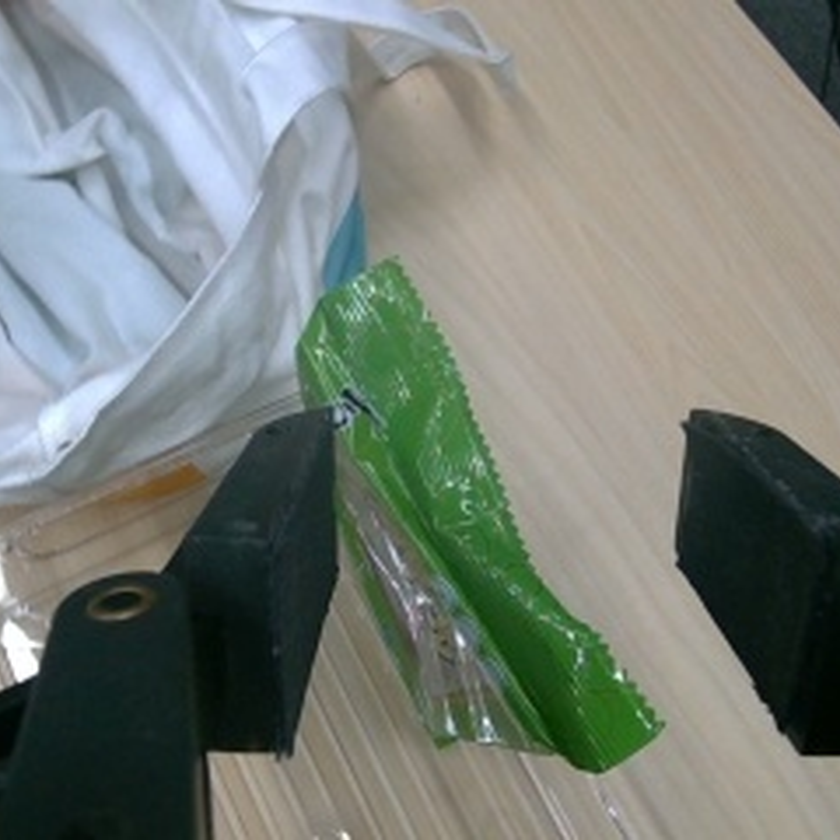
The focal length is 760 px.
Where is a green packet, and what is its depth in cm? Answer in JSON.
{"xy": [512, 677], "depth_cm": 15.5}
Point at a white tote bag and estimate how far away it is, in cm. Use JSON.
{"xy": [33, 225], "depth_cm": 29.9}
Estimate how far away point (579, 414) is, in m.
0.332
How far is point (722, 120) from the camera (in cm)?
40.2
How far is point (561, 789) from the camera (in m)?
0.280
